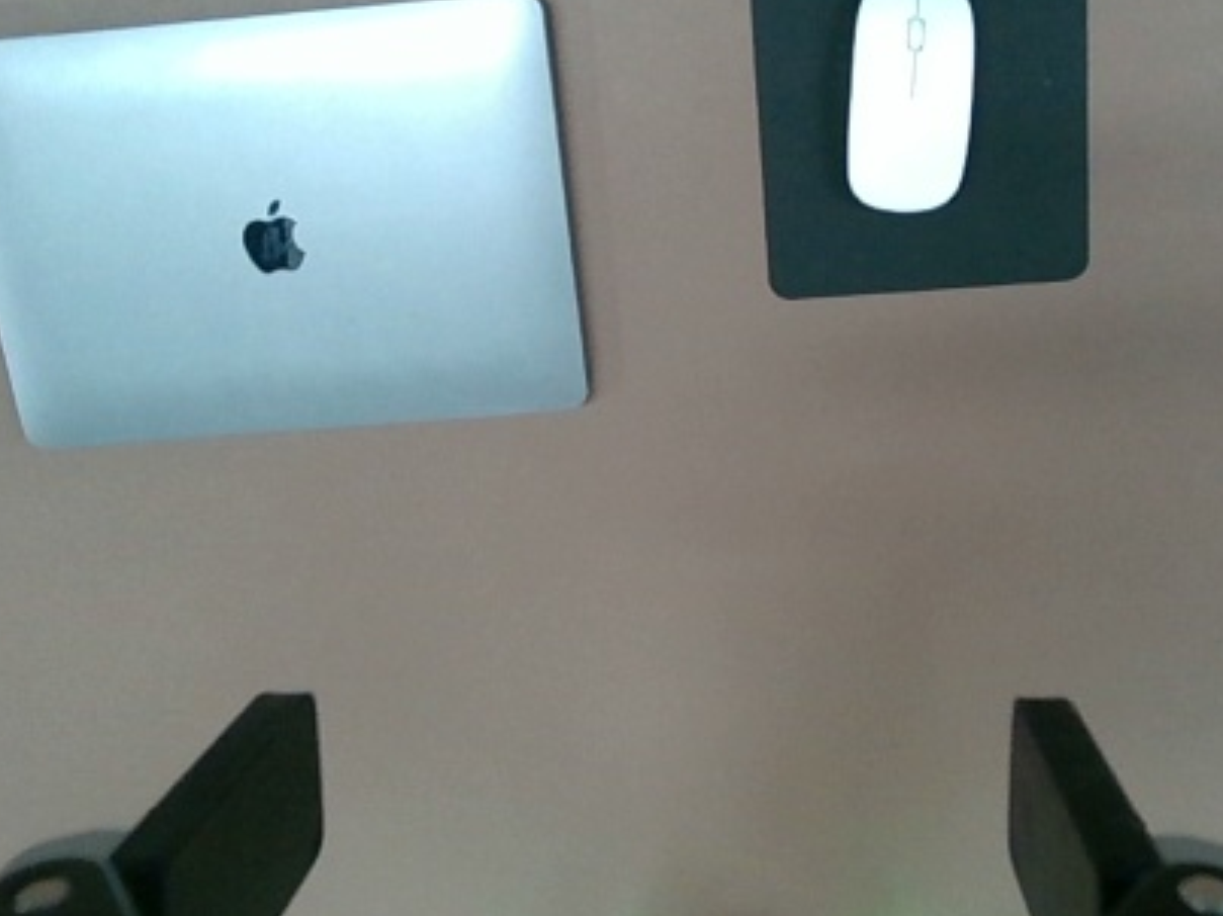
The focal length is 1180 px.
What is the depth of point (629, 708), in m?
0.67
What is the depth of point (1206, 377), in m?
0.62
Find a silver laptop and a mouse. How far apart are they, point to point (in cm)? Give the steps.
Silver laptop: at (253, 222), depth ≈ 59.6 cm
Mouse: at (914, 56), depth ≈ 55.6 cm
Offset across the image ≈ 33.9 cm
Depth offset = 59.6 − 55.6 = 4.0 cm
Distance = √(offset across the image² + depth offset²) = √(33.9² + 4.0²) = 34.1 cm
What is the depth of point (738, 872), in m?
0.70
